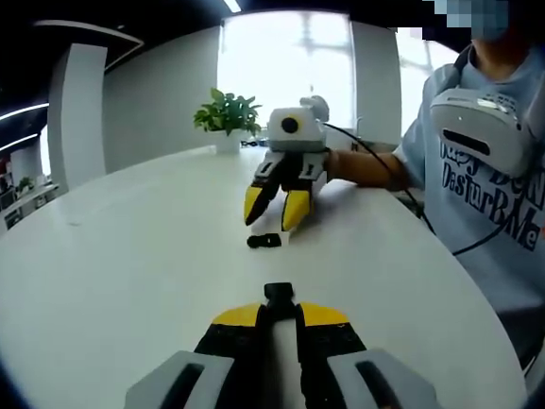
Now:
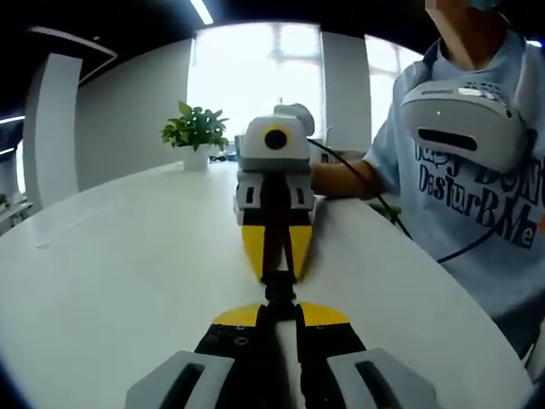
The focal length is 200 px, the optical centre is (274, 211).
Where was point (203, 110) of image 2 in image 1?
[235, 97]
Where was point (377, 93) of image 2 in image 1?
[407, 84]
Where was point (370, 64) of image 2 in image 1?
[401, 56]
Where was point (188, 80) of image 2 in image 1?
[218, 67]
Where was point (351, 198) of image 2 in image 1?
[378, 189]
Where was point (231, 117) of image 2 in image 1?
[263, 104]
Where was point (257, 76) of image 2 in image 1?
[287, 63]
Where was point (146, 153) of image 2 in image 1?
[176, 136]
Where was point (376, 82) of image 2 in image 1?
[406, 74]
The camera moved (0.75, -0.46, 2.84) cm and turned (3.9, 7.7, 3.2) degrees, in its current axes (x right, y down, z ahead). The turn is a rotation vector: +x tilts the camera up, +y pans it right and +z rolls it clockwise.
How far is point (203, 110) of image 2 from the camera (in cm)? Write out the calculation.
Match in image 1: (235, 97)
Lens distortion: too large to triangulate
Depth: about 90.5 cm
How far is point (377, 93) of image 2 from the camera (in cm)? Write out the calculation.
Match in image 1: (407, 84)
Lens distortion: too large to triangulate
Depth: about 200.7 cm
